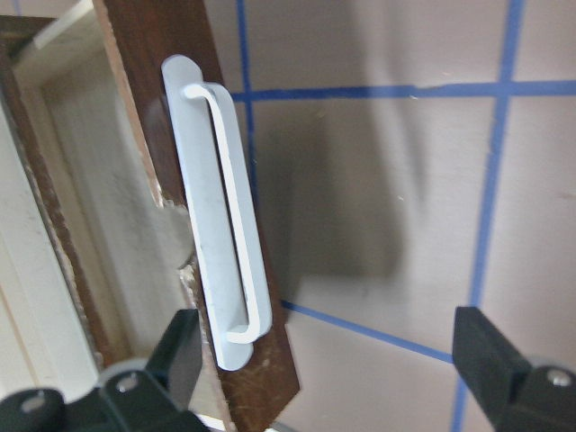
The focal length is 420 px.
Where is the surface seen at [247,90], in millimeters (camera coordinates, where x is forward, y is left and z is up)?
(419, 48, 123)

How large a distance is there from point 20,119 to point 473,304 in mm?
374

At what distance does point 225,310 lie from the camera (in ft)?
0.869

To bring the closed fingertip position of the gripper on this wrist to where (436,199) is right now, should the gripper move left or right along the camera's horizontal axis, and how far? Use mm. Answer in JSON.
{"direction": "right", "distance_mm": 103}

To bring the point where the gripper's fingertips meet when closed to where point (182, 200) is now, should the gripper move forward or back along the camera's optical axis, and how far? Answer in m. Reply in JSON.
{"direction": "forward", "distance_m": 0.092}

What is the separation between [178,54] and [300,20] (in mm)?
148

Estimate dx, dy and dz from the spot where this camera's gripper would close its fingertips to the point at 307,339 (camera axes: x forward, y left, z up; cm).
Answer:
(32.1, -0.2, -10.4)

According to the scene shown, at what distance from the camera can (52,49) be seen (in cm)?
31.2

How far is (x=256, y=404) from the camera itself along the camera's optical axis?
0.958 feet

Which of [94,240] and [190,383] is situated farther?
[94,240]

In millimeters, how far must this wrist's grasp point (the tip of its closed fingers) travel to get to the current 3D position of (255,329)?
107

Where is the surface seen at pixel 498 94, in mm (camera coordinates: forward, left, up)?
(292, -140, 84)

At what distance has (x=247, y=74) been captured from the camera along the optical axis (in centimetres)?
41.3

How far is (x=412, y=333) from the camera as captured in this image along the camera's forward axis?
396 mm

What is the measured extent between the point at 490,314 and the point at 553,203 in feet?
0.347

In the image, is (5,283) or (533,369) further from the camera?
(5,283)

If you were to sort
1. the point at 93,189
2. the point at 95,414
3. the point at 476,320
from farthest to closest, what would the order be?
the point at 93,189 → the point at 476,320 → the point at 95,414

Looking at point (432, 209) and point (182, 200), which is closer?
point (182, 200)

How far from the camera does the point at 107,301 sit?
0.428 m

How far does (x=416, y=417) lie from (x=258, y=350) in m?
0.223

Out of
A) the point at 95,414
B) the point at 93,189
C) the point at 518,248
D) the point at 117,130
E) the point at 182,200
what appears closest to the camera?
the point at 95,414

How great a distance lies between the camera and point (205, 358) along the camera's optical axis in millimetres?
265

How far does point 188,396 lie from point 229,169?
138 mm

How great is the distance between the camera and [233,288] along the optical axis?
269 mm

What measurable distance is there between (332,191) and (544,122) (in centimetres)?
18.1

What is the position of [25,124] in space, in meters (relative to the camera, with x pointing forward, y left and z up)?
(0.296, 0.190, 0.063)

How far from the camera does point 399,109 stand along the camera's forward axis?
0.336 m
